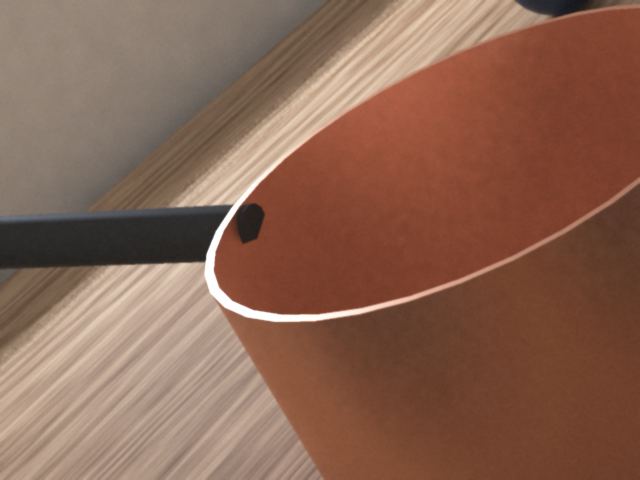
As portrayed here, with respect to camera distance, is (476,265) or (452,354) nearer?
(452,354)

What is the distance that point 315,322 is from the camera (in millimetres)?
571

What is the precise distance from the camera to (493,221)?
0.750 meters

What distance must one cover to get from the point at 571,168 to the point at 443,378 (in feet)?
0.646

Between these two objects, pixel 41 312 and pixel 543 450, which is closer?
pixel 543 450

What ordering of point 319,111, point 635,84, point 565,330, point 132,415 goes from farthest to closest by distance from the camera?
point 319,111, point 132,415, point 635,84, point 565,330

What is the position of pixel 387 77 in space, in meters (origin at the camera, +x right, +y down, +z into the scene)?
(0.041, -0.098, 1.100)

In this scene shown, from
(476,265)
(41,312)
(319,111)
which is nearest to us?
(476,265)

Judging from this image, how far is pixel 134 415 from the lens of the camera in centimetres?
85.3

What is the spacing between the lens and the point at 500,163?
74.0 cm

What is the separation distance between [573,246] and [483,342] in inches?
1.60

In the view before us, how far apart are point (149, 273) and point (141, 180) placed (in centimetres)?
15.6

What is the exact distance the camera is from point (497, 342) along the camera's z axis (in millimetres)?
555

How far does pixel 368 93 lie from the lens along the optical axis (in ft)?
3.578

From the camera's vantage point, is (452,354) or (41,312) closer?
(452,354)

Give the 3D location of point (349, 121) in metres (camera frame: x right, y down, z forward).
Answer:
(0.012, -0.047, 0.723)

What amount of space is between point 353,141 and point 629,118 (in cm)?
10.9

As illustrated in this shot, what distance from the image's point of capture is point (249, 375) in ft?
2.733

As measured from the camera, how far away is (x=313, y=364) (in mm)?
586

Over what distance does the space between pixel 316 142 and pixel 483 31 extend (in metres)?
0.397

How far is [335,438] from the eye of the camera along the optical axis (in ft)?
1.993

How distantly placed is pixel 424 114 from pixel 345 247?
62 millimetres

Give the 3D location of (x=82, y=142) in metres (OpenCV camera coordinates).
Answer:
(-0.153, -0.063, 1.169)
